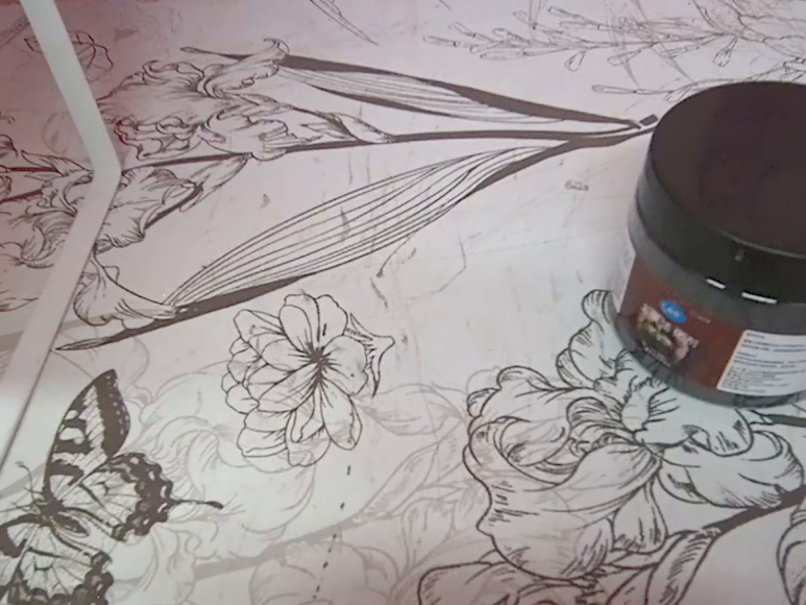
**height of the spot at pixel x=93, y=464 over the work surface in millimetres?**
0

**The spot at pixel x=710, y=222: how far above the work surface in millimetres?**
59

